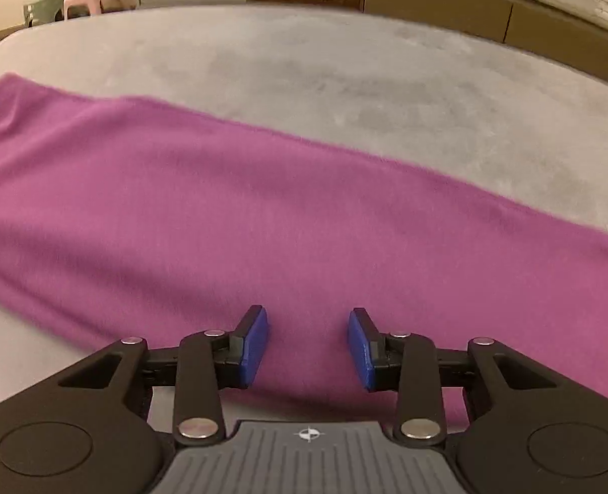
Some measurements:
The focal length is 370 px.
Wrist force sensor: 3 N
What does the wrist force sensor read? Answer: 3 N
depth from camera for point (539,4)
I need it in inches. Answer in JSON. Answer: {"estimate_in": 38.1}
Point (35,16) vs point (372,51), which is nearer the lens? Answer in JSON. Answer: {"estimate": "point (372,51)"}
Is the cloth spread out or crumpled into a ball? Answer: Spread out
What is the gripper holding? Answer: Nothing; its jaws are open
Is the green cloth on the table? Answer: The cloth is purple-pink, not green
As seen in the photo, which lies farther from the camera: the grey counter @ (364,59) or point (597,158)? Answer in JSON. Answer: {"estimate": "grey counter @ (364,59)"}
Could you estimate how far point (457,138) is from the camera? I need it in inches. Answer in JSON. Answer: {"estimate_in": 12.5}
